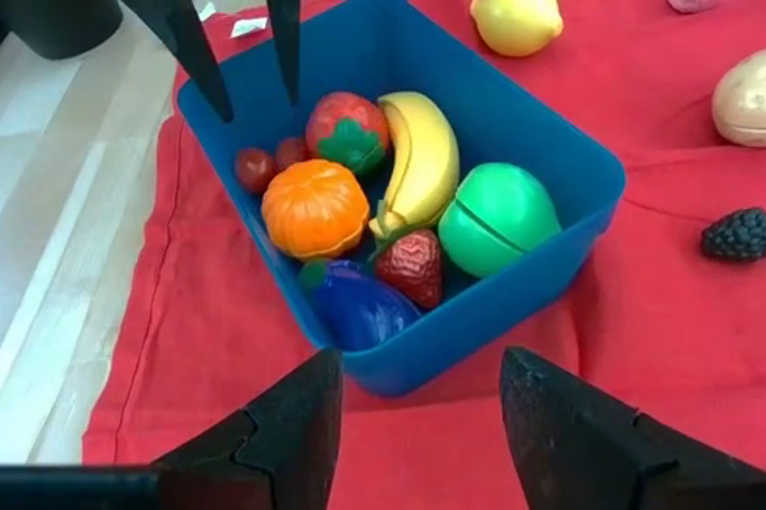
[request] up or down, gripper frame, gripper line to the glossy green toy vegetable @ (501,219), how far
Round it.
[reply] 1 cm up
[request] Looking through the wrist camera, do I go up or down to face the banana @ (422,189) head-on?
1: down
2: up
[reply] 2: up
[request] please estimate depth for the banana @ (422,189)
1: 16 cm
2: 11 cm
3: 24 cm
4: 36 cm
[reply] 3: 24 cm
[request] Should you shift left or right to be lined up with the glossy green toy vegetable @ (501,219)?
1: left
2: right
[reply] 2: right
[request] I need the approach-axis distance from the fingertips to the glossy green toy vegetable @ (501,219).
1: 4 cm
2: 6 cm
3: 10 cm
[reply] 3: 10 cm
